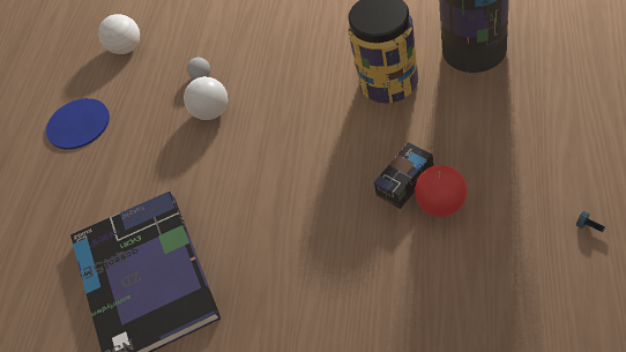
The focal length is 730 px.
How far is the box @ (402, 174) from me, looking through this camera, in m? Number only.

0.851

checking depth order, the coaster @ (77, 124) or the jar @ (384, 47) nearer the camera?

jar

At what distance from the camera does the ball @ (206, 98) appear, in m? Number only.

0.955

Compute the depth of the spot at (543, 245) in camera coordinates. Measure in m. Number only.

0.796

What is the distance between the camera and the spot at (528, 189), in m? Number only.

0.841

Work out how far the spot at (390, 186) is from the camera's viewpoint. Measure in m. Number only.

0.844

